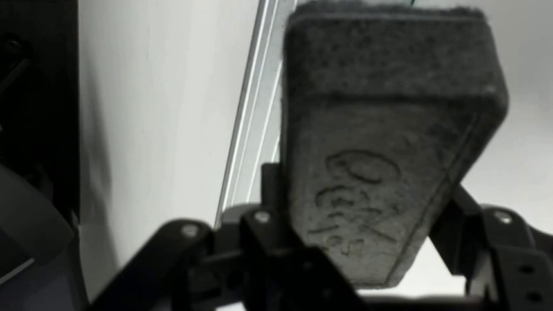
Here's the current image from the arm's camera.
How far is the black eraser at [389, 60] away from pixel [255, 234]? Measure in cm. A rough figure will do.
approx. 5 centimetres
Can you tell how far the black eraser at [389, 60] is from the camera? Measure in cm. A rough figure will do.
approx. 10 centimetres
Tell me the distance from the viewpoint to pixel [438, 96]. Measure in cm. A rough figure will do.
approx. 10 centimetres
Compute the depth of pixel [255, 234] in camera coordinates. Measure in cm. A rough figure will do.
approx. 12 centimetres
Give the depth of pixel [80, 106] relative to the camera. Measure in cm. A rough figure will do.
approx. 151 centimetres
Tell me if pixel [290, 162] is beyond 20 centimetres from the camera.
no
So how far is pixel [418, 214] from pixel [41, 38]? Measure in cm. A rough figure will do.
approx. 143 centimetres
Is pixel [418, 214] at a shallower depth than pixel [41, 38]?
yes
